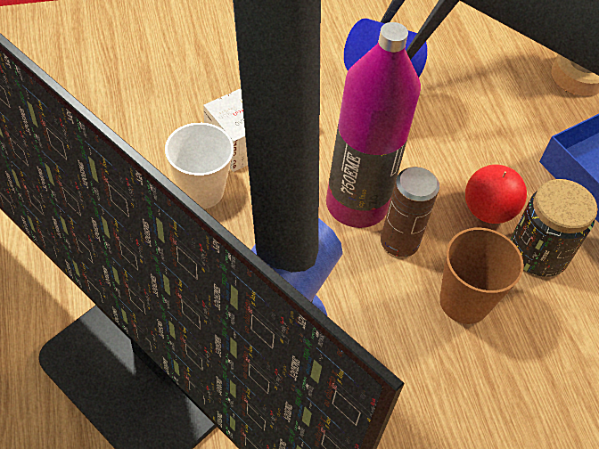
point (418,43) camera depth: 106 centimetres
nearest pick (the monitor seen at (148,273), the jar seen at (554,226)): the monitor
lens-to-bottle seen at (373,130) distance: 96 centimetres
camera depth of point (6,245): 107 centimetres
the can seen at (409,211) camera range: 101 centimetres
